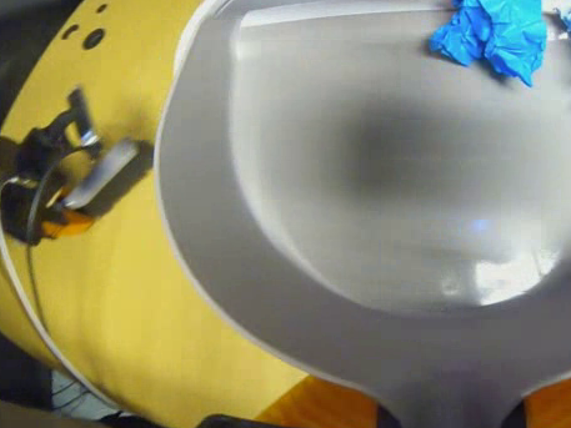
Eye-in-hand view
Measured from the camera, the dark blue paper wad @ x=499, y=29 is 117mm away.
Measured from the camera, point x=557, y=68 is 117mm away.
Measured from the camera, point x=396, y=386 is 105mm away.
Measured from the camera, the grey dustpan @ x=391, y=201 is 148mm away.
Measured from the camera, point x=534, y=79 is 122mm away.
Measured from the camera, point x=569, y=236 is 119mm away.
